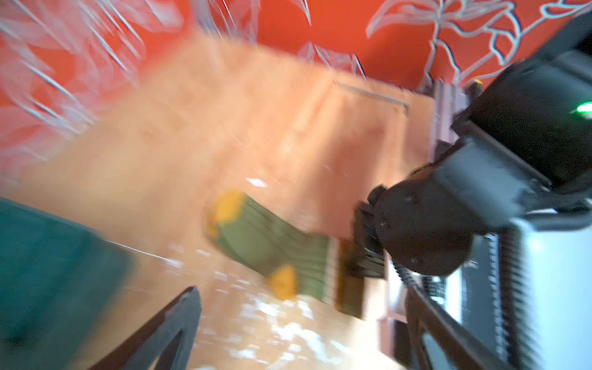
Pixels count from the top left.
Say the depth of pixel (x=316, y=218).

35.9 cm

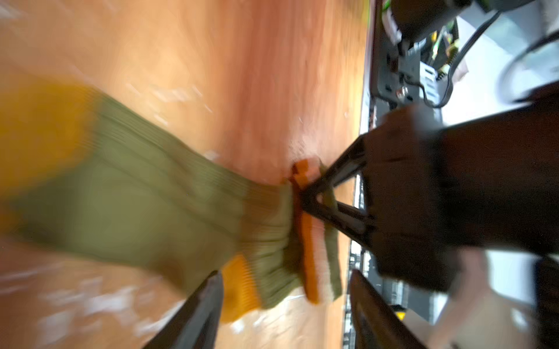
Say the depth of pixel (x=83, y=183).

12.6 cm

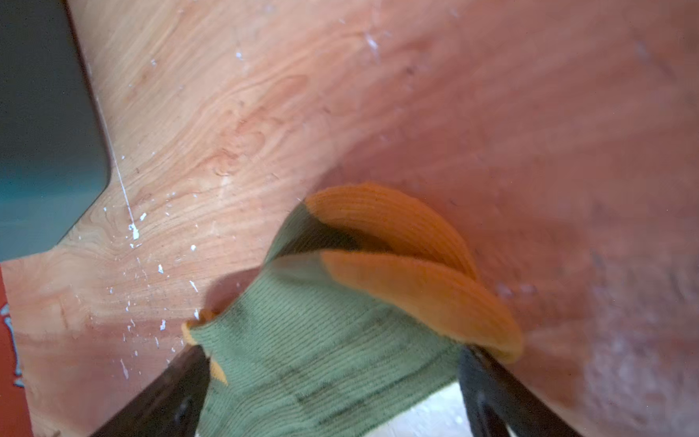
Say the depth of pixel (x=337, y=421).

13.0 cm

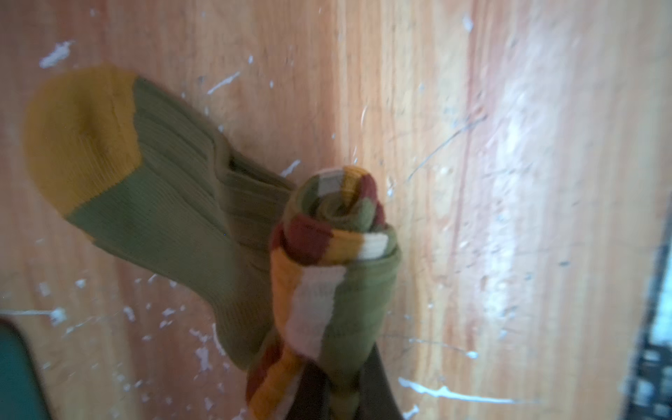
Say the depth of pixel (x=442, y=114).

9.4 cm

